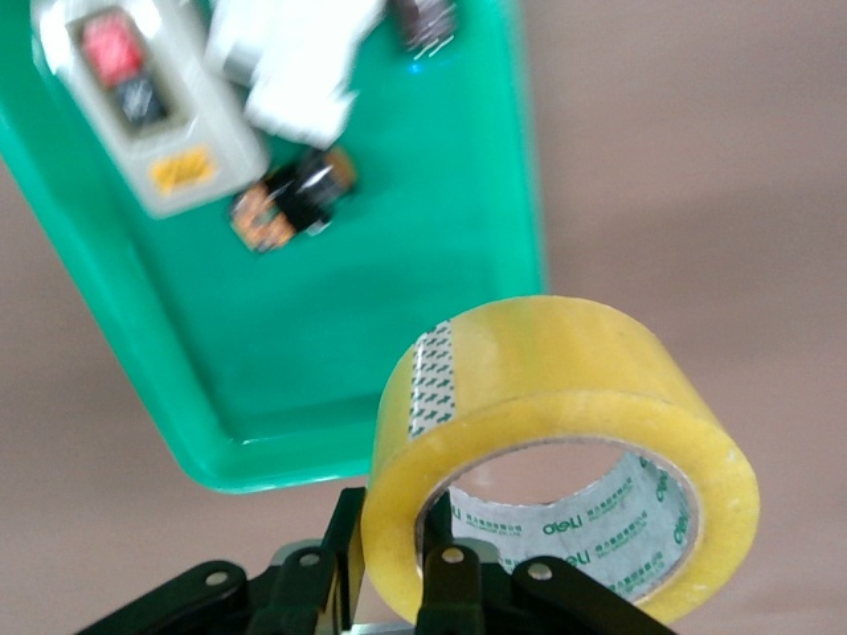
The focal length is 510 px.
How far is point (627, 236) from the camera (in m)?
0.311
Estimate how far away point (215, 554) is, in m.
0.447
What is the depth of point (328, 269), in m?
0.319
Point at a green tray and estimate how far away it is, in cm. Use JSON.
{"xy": [257, 357], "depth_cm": 35.0}
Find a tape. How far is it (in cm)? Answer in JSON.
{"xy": [519, 373], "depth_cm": 12.1}
